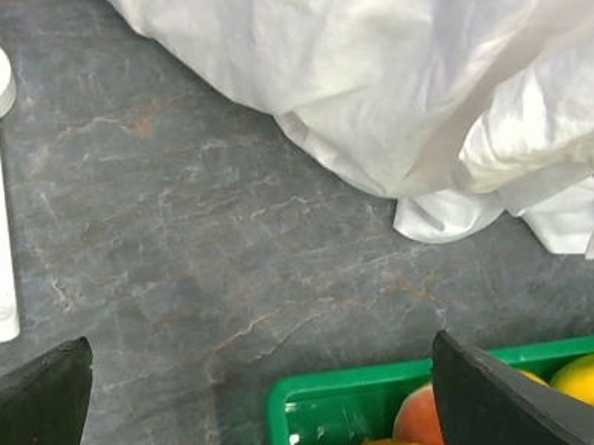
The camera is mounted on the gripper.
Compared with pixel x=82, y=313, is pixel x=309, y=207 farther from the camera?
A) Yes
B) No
A)
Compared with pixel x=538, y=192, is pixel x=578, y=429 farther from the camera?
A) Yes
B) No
B)
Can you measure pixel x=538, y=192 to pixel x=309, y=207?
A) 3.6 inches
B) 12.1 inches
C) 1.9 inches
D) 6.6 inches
D)
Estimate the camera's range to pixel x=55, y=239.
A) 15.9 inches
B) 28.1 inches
A)
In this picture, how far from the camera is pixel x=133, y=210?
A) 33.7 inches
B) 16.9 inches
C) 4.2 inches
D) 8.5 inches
B)
